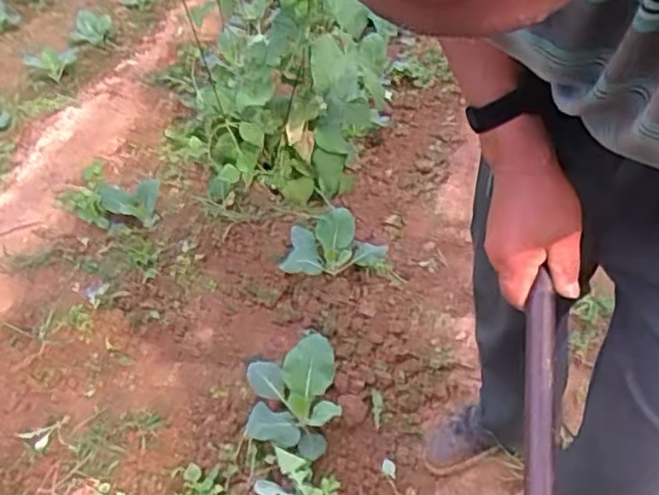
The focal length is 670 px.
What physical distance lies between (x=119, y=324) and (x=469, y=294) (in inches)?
34.00

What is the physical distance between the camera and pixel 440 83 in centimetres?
255.3

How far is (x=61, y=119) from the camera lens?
8.226 feet

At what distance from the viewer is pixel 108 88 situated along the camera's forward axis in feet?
8.883

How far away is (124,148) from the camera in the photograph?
2297mm

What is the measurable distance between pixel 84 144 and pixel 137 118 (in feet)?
0.813

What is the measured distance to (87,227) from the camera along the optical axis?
6.413 feet

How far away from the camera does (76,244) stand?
1.892 metres

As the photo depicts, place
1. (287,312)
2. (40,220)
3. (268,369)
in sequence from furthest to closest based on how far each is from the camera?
1. (40,220)
2. (287,312)
3. (268,369)

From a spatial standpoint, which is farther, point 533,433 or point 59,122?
point 59,122

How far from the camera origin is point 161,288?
176.3 cm

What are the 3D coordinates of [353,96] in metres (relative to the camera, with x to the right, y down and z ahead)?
(0.071, -0.443, 1.951)

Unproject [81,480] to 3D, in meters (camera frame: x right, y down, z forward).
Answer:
(-0.481, 0.451, 1.294)

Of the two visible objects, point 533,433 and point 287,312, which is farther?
point 287,312

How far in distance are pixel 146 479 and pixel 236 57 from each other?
1879mm

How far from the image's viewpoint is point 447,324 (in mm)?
1596

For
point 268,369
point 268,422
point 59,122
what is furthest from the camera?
point 59,122

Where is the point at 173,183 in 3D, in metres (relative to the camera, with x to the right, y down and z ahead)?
(-0.501, -0.207, 2.146)

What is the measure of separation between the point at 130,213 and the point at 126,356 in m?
0.541

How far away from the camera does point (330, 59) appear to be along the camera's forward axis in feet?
5.436

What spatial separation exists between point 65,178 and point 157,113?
20.63 inches

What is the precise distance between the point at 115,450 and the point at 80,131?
1.417 meters

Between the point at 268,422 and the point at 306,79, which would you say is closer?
the point at 268,422
